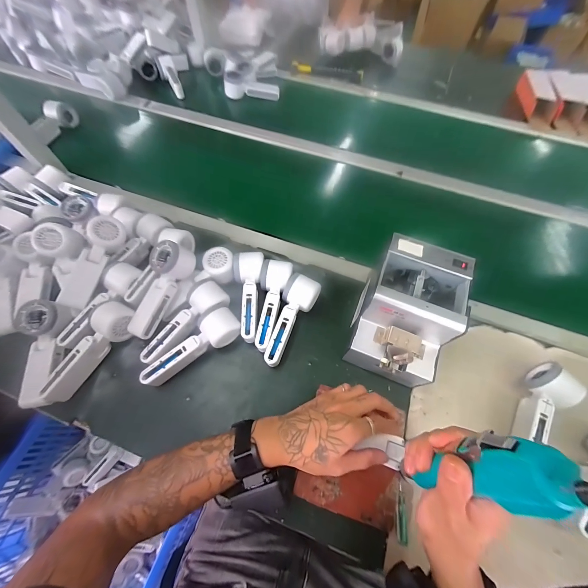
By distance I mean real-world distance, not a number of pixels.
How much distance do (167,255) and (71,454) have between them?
76.0cm

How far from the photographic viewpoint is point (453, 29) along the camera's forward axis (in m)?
1.87

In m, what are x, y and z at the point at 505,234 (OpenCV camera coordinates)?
(0.910, -0.256, 1.137)

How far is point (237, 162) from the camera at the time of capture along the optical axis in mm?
1145

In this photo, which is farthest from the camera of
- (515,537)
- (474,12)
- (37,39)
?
(474,12)

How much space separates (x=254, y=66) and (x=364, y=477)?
105.9 cm

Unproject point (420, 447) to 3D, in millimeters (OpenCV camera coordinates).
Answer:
(125, 152, 262)

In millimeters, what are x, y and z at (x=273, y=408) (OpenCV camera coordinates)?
(-33, 185, 427)

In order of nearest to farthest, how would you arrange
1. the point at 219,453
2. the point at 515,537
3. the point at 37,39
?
the point at 219,453
the point at 515,537
the point at 37,39

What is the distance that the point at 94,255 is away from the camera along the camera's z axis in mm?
450

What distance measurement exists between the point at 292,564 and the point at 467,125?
4.033 ft

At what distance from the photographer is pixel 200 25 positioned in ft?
2.75

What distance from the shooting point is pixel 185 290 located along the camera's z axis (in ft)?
1.53

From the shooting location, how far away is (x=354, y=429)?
313 millimetres

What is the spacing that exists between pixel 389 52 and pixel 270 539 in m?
1.38

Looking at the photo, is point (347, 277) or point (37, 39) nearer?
point (347, 277)

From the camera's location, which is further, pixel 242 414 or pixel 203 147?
pixel 203 147

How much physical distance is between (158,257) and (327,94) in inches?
32.93

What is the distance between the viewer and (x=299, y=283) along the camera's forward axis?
1.506 feet

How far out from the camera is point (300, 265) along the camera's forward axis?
53.2 centimetres

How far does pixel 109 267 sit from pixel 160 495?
358mm

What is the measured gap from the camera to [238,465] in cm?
31.2

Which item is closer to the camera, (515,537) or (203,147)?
(515,537)
